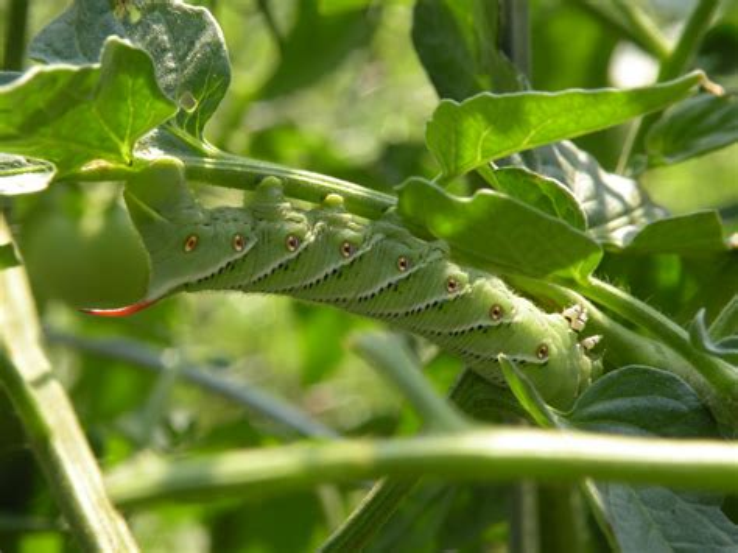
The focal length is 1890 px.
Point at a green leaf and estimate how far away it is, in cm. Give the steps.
Pixel: (534, 119)
Edge pixels: (428, 140), (702, 78)
Span in the image = √((702 - 428)² + (140 - 78)²) = 281 px
True span ≈ 4.2 cm
Distance = focal length × true span / span in the image = 1890 × 4.2 / 281 = 28.2 cm
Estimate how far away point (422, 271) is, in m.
0.341
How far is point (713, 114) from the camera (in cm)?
35.8
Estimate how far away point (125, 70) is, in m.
0.271
